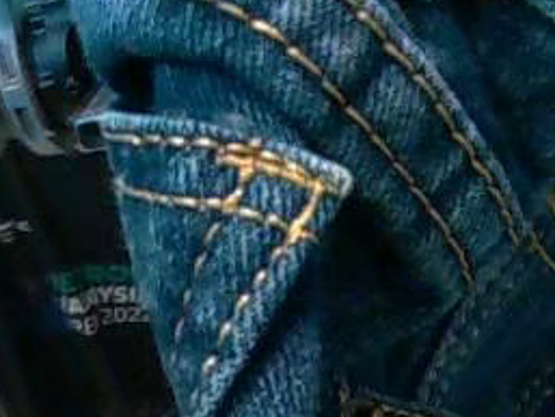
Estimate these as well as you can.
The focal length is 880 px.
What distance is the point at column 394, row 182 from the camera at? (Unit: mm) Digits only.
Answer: 103
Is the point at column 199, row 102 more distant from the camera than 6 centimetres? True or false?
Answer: True
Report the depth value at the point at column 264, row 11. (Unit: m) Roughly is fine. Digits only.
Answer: 0.09
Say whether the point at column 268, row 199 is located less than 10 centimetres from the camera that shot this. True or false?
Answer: True
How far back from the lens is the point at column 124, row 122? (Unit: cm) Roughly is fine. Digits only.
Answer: 9
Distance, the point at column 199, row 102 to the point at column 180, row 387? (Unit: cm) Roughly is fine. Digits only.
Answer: 3
